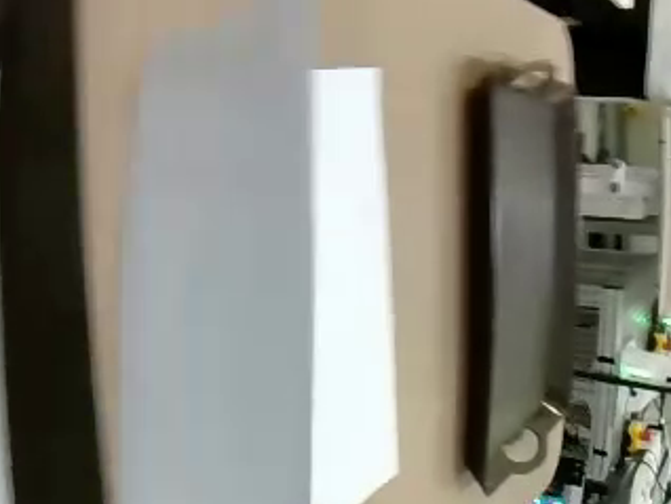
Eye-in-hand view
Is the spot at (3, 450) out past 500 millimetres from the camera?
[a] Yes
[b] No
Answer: [b] No
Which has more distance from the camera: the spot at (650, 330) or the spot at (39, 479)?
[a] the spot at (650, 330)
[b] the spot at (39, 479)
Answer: [a] the spot at (650, 330)
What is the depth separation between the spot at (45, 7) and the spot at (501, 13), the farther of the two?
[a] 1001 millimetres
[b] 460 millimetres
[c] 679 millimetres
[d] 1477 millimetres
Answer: [b] 460 millimetres
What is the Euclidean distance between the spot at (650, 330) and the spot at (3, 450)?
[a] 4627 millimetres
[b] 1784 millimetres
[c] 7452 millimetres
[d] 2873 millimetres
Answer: [d] 2873 millimetres
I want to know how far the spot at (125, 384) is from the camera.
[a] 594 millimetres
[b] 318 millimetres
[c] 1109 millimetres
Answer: [b] 318 millimetres
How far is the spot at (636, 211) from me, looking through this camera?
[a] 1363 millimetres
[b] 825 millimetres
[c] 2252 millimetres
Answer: [c] 2252 millimetres
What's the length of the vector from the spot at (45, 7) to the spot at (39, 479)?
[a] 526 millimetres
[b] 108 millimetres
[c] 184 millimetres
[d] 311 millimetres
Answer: [c] 184 millimetres
